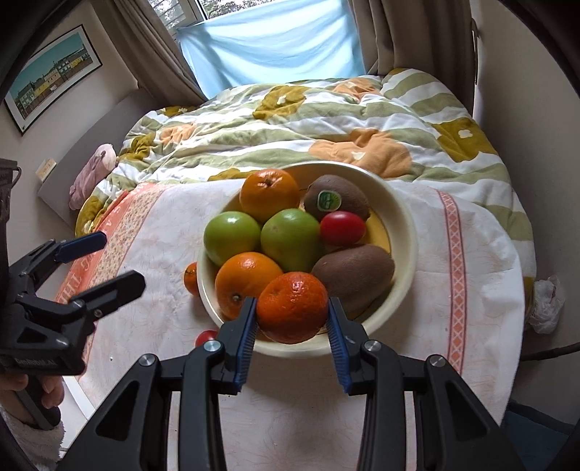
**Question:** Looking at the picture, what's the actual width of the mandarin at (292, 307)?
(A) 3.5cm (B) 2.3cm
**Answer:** (A)

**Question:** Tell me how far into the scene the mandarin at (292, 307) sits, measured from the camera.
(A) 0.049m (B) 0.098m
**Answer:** (B)

